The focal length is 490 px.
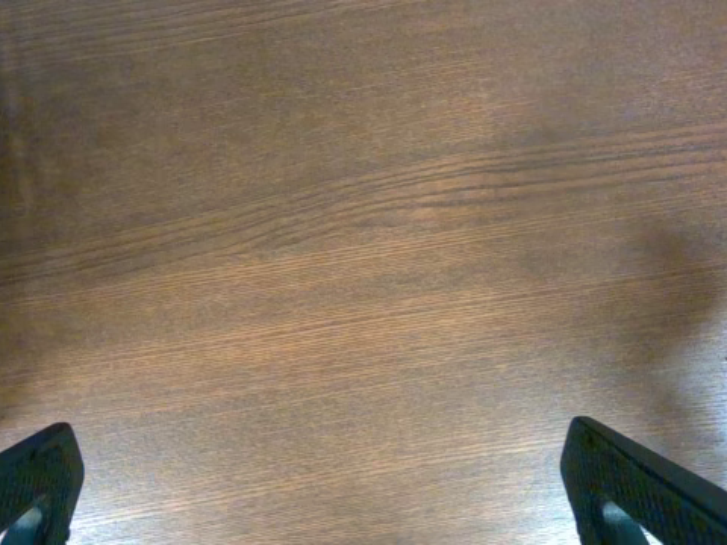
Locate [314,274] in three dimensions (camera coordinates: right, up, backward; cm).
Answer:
(-3.6, -0.2, -35.2)

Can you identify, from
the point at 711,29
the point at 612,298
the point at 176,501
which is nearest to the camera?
the point at 176,501

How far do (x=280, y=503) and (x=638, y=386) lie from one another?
25.8 centimetres

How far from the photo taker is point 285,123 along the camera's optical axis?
0.364m

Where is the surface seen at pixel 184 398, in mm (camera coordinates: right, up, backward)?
(-128, -90, -339)

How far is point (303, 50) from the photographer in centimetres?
37.0

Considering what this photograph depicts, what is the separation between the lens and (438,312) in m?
0.352

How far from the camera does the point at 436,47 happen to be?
373 millimetres

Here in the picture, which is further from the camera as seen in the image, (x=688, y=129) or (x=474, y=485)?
(x=688, y=129)

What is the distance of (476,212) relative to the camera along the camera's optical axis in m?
0.360

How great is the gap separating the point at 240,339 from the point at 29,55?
28.1cm

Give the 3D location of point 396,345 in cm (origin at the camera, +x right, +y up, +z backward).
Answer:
(2.2, -5.1, -34.8)

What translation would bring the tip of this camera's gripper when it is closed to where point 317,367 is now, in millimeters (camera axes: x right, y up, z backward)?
(-25, -33, -250)

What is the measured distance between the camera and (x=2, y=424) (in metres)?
0.333

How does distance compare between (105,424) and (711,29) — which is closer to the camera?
(105,424)

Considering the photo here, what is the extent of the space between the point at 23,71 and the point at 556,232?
1.387 feet

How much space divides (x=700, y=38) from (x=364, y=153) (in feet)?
0.857

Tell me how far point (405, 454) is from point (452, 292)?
11.7 centimetres

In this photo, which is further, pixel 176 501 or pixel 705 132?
pixel 705 132

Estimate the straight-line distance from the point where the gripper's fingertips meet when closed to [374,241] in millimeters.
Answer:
267

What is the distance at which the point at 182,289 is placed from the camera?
1.141 feet

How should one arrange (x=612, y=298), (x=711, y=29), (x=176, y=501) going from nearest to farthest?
1. (x=176, y=501)
2. (x=612, y=298)
3. (x=711, y=29)

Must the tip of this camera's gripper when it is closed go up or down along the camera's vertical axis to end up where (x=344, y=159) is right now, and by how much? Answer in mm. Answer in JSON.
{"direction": "up", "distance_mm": 117}

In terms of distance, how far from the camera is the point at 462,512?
33.7 centimetres

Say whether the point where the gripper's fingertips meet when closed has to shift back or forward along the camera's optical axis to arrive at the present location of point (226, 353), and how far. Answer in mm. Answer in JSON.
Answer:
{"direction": "forward", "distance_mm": 249}

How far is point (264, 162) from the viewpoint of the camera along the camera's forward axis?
1.180 ft

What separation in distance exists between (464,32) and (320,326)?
245mm
